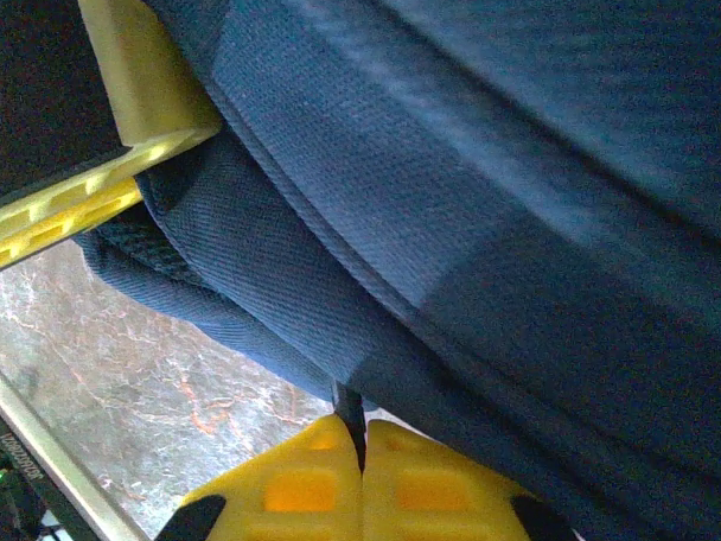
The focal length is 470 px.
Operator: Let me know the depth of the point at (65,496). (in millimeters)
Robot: The camera is 284 mm from the point at (65,496).
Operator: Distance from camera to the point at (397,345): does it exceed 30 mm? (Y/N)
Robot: Y
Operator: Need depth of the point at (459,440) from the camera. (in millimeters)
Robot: Depth: 71 mm.
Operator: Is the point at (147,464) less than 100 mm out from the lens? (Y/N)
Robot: N
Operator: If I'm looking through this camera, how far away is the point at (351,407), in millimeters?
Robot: Its depth is about 88 mm.
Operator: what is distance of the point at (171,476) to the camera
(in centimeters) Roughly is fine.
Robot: I'd say 22 cm.
